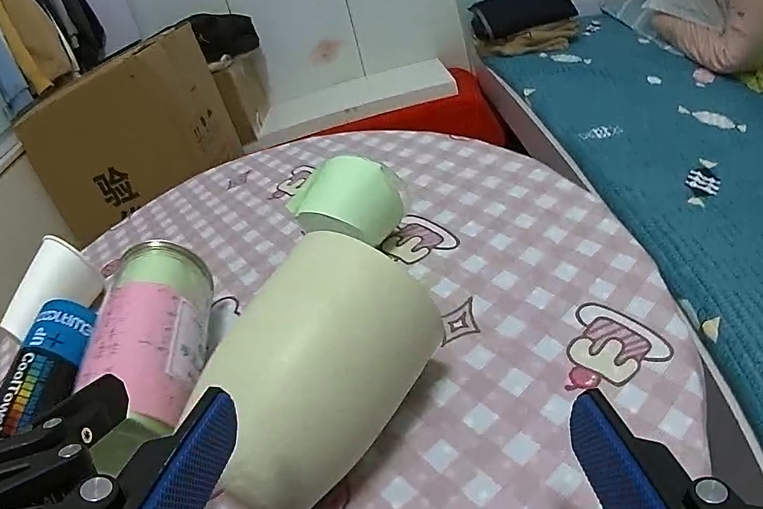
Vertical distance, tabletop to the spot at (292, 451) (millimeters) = 53
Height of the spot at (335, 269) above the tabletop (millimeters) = 76
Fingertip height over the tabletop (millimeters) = 76
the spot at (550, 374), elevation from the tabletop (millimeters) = 0
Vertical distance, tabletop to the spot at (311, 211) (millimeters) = 46
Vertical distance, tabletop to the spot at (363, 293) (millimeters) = 69
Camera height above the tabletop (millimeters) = 186
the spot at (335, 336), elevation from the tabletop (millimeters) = 67
